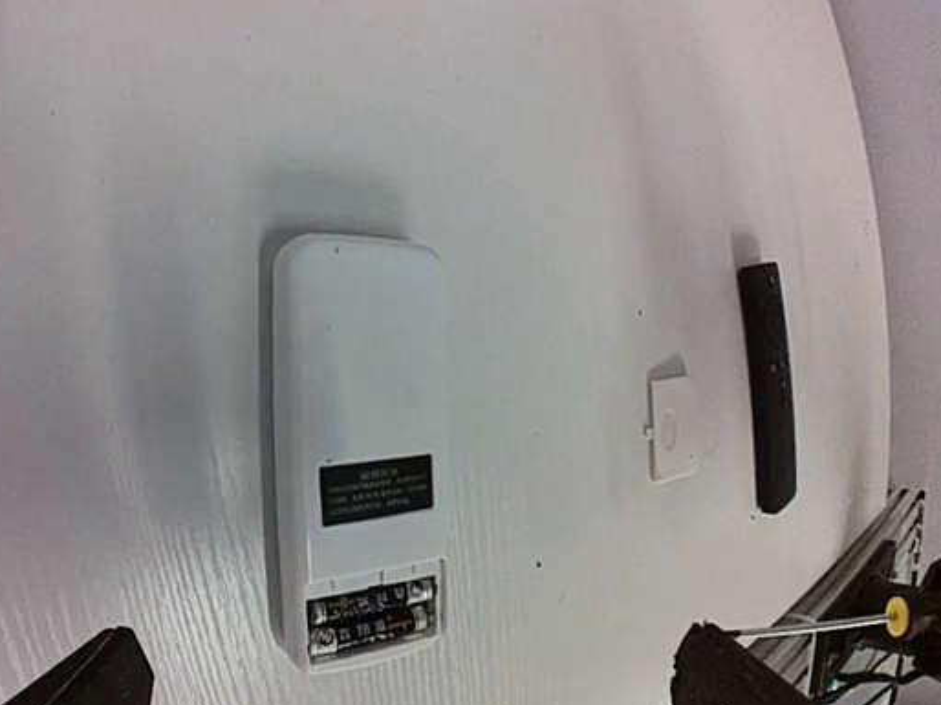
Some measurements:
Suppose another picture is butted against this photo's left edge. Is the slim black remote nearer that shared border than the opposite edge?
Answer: no
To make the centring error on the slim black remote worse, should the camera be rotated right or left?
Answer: left
